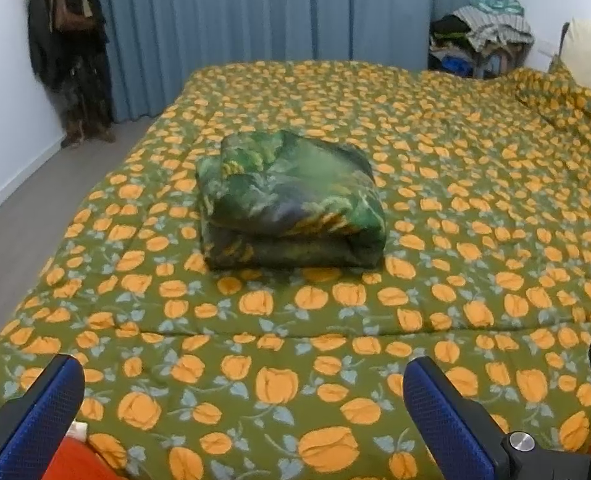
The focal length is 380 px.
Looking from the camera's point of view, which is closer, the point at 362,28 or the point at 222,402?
the point at 222,402

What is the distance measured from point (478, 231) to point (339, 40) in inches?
83.23

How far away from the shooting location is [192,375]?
385 mm

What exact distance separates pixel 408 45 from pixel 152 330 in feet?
8.019

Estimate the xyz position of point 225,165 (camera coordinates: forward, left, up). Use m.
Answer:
(0.573, 0.107, 0.115)

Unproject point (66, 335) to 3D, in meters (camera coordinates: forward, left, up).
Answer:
(0.402, 0.283, -0.121)

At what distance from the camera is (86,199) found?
661mm

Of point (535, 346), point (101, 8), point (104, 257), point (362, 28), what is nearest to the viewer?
point (535, 346)

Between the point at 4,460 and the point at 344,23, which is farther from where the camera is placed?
the point at 344,23

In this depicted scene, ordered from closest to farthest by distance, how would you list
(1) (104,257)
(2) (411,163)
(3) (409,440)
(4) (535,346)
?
(3) (409,440)
(4) (535,346)
(1) (104,257)
(2) (411,163)

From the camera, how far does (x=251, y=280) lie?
531 millimetres

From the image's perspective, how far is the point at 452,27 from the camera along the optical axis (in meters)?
2.123

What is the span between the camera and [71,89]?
6.494 feet

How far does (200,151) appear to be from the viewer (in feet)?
2.892

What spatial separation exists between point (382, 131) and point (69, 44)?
1.954 m

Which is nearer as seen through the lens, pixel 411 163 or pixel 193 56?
pixel 411 163

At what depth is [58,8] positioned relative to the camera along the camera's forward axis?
5.121 ft

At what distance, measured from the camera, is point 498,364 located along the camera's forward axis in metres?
0.403

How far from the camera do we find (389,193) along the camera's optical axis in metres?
0.737

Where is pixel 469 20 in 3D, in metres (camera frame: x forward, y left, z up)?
(2.071, -1.226, 1.462)

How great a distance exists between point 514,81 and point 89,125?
2618 mm

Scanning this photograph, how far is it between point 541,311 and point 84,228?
757 mm

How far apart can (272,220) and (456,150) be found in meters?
0.675
